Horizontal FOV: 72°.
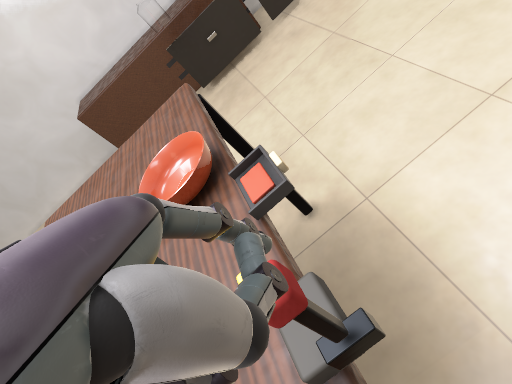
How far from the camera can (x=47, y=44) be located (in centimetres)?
288.4

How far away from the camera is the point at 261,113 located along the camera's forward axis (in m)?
2.25

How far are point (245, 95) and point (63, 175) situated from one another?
2197 millimetres

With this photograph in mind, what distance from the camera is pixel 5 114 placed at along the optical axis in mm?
3065

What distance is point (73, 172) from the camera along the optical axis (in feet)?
11.66

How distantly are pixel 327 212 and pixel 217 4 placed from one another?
1894 mm

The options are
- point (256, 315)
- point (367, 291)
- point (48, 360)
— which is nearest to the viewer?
point (48, 360)

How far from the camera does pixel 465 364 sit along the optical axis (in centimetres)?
94.0

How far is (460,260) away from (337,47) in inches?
59.63

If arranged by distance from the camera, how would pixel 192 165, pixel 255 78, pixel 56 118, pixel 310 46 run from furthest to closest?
pixel 56 118 > pixel 255 78 > pixel 310 46 > pixel 192 165

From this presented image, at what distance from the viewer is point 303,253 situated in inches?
57.47

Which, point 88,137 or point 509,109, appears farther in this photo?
point 88,137

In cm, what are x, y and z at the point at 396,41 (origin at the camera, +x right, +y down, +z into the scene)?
(73.2, -78.4, 182.2)

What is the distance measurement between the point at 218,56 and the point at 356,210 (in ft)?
6.25

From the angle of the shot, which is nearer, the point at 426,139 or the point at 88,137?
the point at 426,139

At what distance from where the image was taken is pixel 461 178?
48.03 inches

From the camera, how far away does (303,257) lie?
144.9cm

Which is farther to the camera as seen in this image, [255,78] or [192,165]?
[255,78]

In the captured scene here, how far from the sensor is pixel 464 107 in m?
1.36

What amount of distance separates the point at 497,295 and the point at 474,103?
0.75 m

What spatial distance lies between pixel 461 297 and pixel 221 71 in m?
2.56

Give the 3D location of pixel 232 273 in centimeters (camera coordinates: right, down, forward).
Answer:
(-3.6, 12.5, 53.4)

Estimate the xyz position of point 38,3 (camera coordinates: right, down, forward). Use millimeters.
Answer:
(-1690, -1465, 2718)
